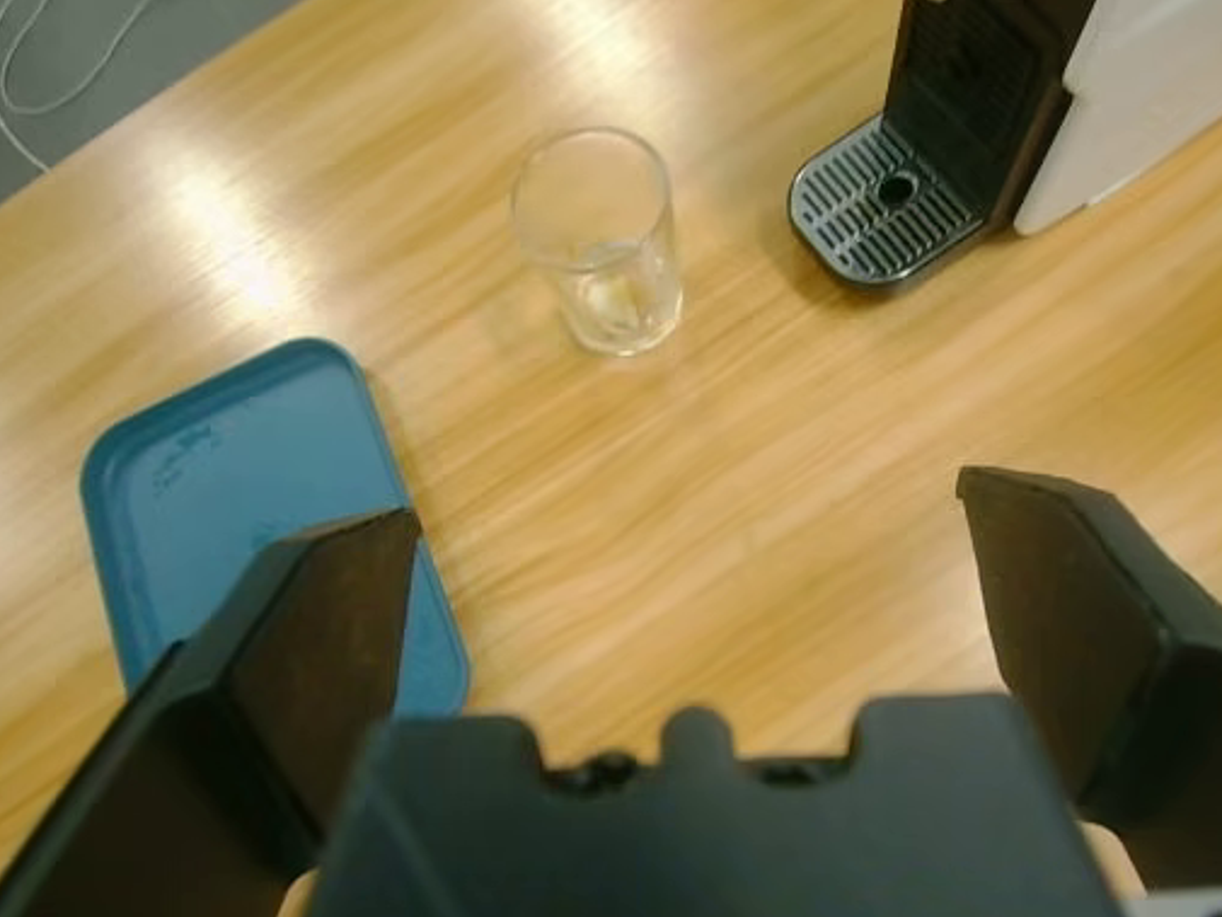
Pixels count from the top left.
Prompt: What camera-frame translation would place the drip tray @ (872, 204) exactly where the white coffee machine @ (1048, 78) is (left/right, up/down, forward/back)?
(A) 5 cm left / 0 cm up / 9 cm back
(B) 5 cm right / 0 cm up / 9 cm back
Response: (B) 5 cm right / 0 cm up / 9 cm back

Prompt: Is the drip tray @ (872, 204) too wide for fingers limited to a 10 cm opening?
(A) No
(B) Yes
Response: (A) No

